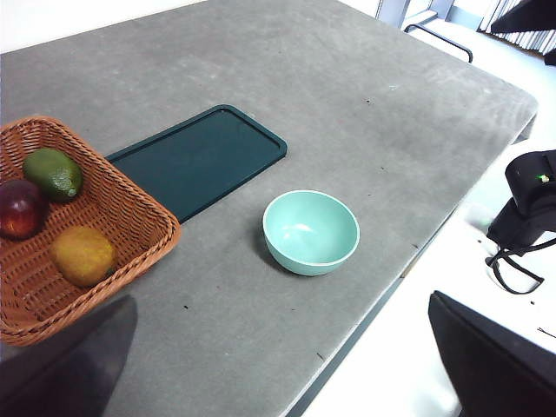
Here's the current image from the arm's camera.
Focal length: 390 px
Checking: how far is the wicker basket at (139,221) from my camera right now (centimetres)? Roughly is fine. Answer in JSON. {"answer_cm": 47}
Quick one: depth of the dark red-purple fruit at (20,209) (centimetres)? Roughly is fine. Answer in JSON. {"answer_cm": 43}
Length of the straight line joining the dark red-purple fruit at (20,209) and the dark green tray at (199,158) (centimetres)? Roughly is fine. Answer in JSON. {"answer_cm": 25}
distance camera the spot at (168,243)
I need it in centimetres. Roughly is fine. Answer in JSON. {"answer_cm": 43}
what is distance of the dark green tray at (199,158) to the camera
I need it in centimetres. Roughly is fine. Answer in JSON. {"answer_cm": 61}
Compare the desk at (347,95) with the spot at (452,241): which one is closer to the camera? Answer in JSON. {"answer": "spot at (452,241)"}
